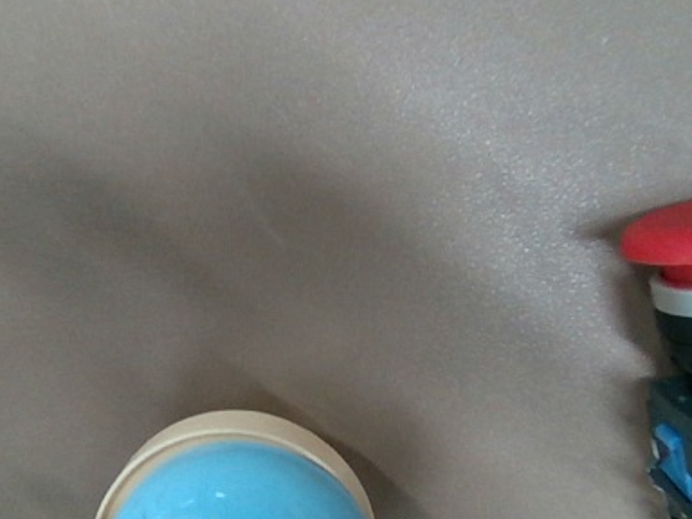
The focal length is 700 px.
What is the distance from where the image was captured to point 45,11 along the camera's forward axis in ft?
0.525

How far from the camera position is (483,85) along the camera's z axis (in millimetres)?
160

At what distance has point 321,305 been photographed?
0.546 ft

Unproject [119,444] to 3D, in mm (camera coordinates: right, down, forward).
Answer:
(-58, 47, 171)

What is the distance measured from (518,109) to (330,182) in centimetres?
4.5

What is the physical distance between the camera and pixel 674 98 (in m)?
0.160

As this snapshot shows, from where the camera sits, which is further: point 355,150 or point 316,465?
point 355,150

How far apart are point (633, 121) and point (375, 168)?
0.187 ft

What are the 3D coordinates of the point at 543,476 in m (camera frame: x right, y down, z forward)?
(0.047, 0.053, 0.170)

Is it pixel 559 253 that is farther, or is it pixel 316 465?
pixel 559 253

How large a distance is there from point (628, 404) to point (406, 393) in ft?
0.169

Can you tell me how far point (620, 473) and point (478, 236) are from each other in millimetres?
67

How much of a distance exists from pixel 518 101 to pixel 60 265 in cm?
11.4

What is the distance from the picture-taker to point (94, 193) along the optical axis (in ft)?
0.540

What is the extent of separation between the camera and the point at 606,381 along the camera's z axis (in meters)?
0.167

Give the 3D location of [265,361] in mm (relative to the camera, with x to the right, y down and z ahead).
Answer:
(-20, 25, 168)

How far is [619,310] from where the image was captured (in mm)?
165

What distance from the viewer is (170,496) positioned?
0.421 feet

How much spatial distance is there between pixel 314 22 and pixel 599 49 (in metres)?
0.062

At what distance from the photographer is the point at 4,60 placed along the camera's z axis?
161 millimetres
